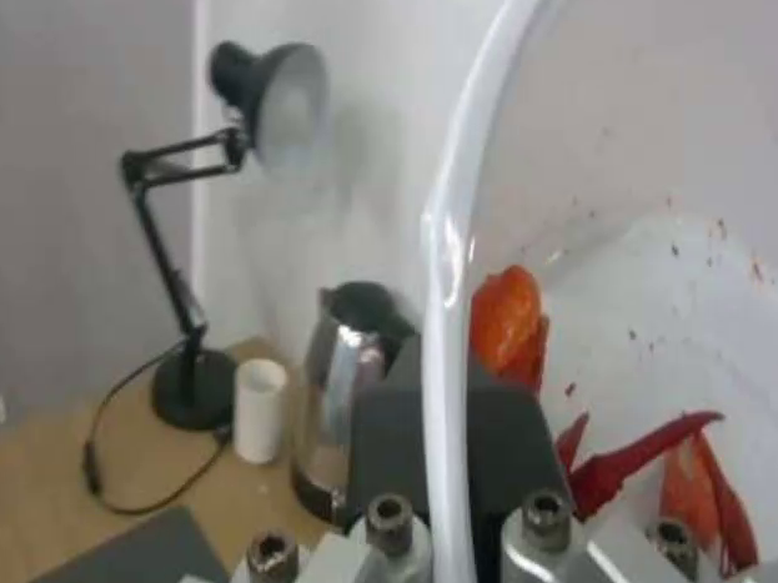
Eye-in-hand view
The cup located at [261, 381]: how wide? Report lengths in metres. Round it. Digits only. 0.07
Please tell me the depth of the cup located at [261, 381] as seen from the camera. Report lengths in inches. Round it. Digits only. 34
